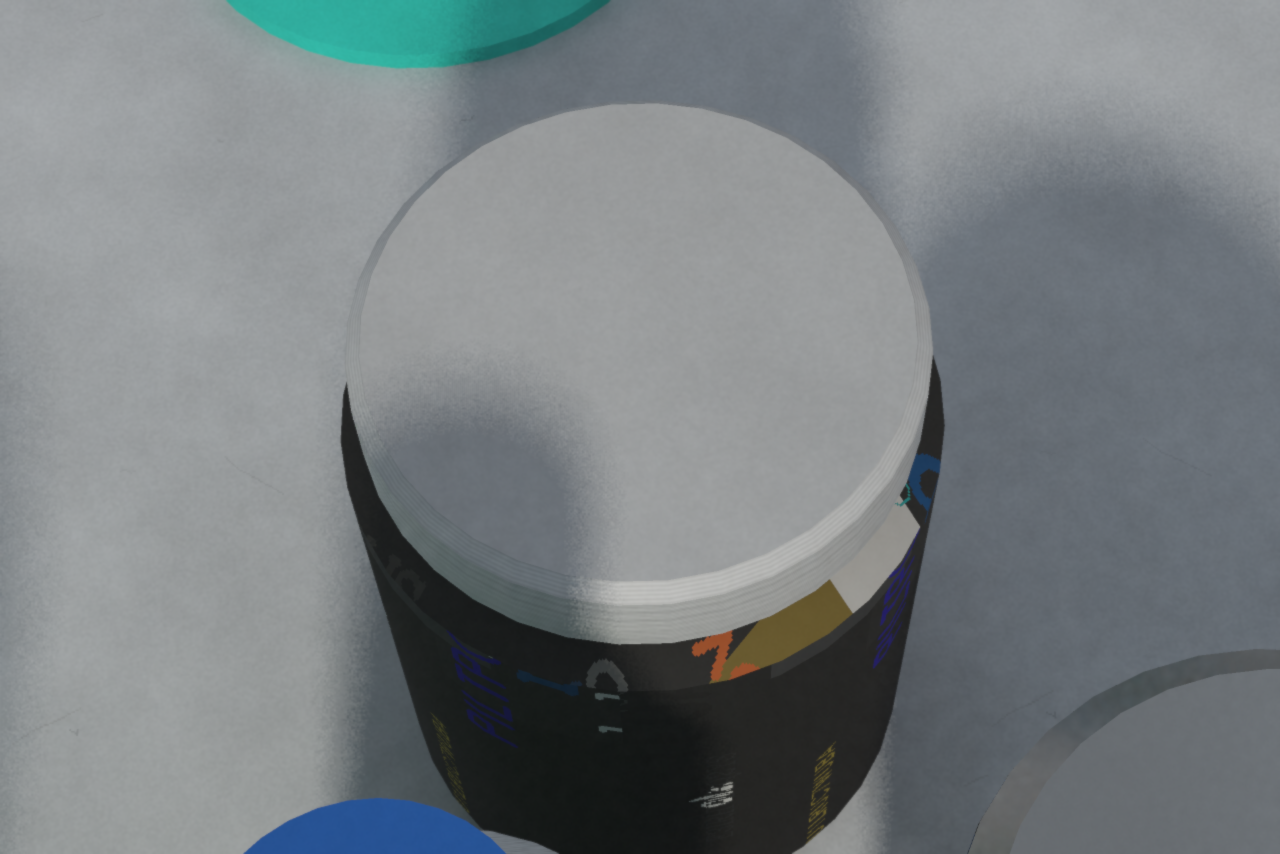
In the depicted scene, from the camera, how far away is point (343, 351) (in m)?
0.391

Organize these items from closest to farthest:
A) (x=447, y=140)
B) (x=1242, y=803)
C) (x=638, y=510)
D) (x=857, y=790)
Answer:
(x=1242, y=803), (x=638, y=510), (x=857, y=790), (x=447, y=140)

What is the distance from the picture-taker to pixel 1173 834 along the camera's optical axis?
0.761 feet

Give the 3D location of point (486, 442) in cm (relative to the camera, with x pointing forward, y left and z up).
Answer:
(26.0, 1.8, -0.2)

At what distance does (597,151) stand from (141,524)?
0.134m

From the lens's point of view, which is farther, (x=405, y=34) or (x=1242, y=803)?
(x=405, y=34)

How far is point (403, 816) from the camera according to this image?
0.188 m

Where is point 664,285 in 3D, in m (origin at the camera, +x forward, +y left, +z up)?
(0.270, -0.003, 0.017)

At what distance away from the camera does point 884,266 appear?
10.65 inches

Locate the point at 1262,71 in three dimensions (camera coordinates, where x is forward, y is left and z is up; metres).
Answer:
(0.415, -0.115, 0.066)

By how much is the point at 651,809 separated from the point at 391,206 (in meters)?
0.145

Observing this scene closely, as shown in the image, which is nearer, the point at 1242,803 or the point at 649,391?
the point at 1242,803

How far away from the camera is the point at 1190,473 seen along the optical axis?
37.5 cm

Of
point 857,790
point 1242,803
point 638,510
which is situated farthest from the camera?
point 857,790

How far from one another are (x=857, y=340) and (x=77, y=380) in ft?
0.574

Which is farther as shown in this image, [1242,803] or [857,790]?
[857,790]

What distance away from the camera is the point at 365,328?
0.880 feet

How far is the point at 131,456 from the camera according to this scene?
382 millimetres

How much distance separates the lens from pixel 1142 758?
0.236m

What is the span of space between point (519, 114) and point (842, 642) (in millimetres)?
169

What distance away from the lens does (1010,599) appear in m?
0.365

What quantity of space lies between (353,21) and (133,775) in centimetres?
14.9
